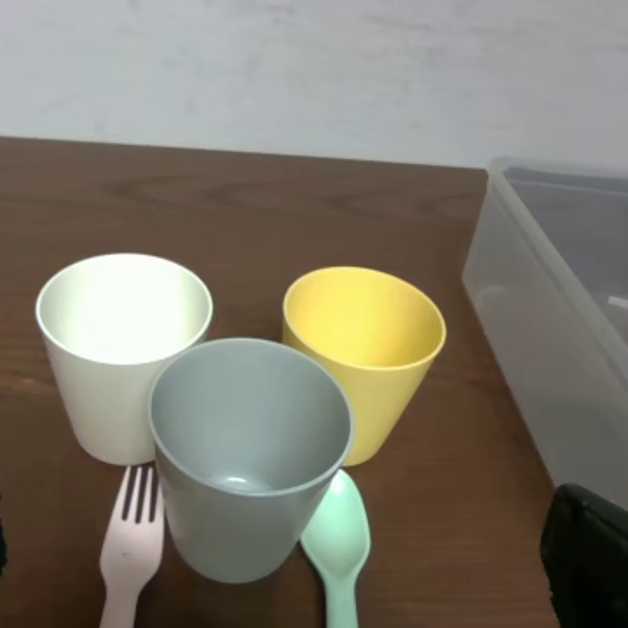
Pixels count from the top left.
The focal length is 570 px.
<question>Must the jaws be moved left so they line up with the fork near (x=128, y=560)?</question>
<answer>Yes</answer>
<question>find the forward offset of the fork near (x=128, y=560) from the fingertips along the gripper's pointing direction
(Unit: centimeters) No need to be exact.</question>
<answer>Close to 10 cm.</answer>
